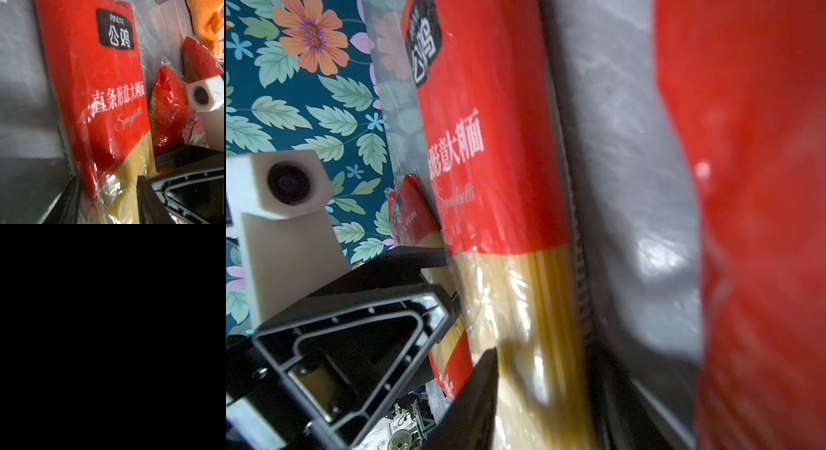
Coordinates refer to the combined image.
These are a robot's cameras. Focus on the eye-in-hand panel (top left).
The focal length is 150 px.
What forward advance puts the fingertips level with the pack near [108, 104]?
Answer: 2.0 cm.
